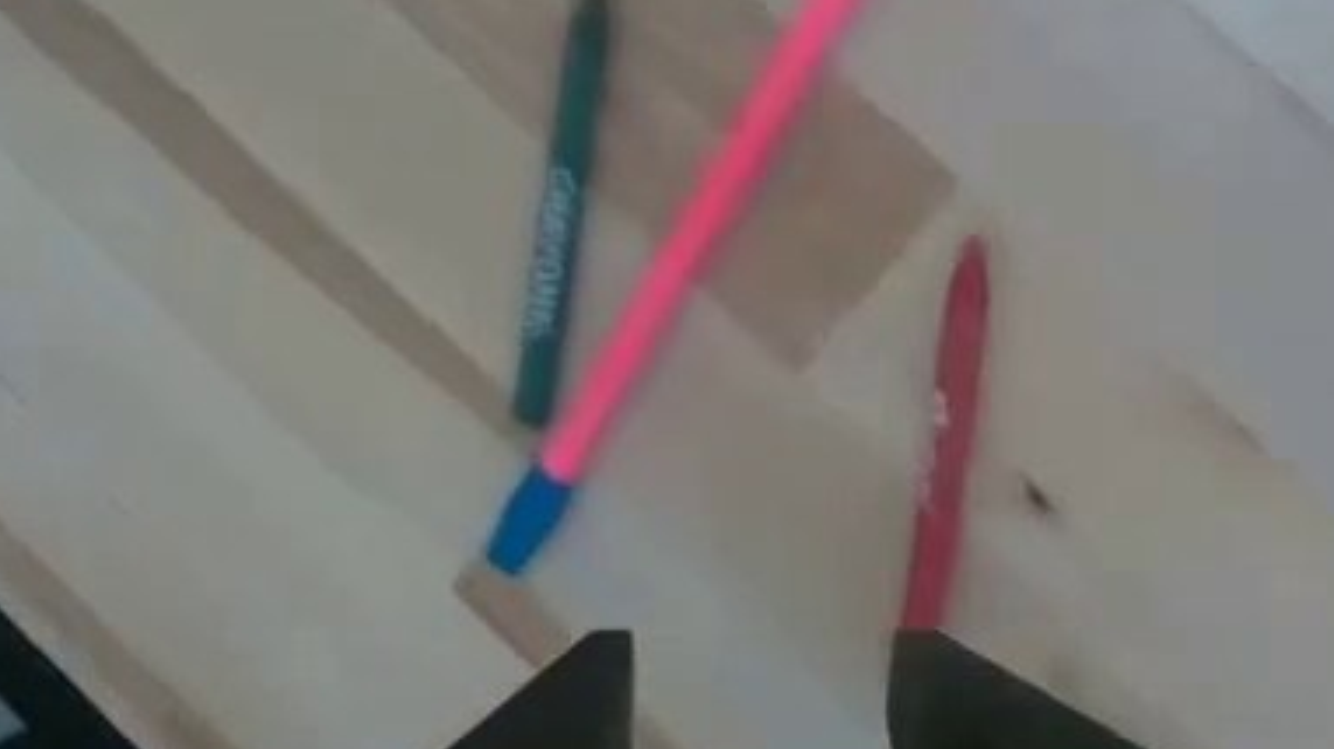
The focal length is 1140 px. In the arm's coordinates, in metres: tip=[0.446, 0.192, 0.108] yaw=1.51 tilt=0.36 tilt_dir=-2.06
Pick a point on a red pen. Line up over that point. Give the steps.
Red pen: at (947, 439)
Where the gripper would land: (907, 456)
Gap right in the image ≈ 0.007 m
Gap up in the image ≈ 0.004 m
Image right, in the arm's axes = (cos(yaw), sin(yaw)) = (cos(1.51), sin(1.51)) = (0.061, 0.998)
Image up, in the arm's axes = (-sin(yaw), cos(yaw)) = (-0.998, 0.061)
Move = gap right × image right + gap up × image up = 0.007 × (0.061, 0.998) + 0.004 × (-0.998, 0.061) = (-0.004, 0.007) m
Goal = tip + move = (0.446, 0.192) + (-0.004, 0.007) = (0.442, 0.199) m
Distance to move = √((-0.004)² + 0.007²) = 0.008 m
Already lined up (within 0.02 m)? 0.008 < 0.02, so yes
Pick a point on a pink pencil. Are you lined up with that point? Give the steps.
Pink pencil: at (726, 194)
Where the gripper would land: (907, 456)
Gap right in the image ≈ -0.036 m
Gap up in the image ≈ 0.049 m
Image right, in the arm's axes = (cos(yaw), sin(yaw)) = (cos(1.51), sin(1.51)) = (0.061, 0.998)
Image up, in the arm's axes = (-sin(yaw), cos(yaw)) = (-0.998, 0.061)
Move = gap right × image right + gap up × image up = -0.036 × (0.061, 0.998) + 0.049 × (-0.998, 0.061) = (-0.051, -0.033) m
Goal = tip + move = (0.446, 0.192) + (-0.051, -0.033) = (0.395, 0.159) m
Distance to move = √((-0.051)² + (-0.033)²) = 0.061 m
Lined up (within 0.02 m)? 0.061 ≥ 0.02, so no
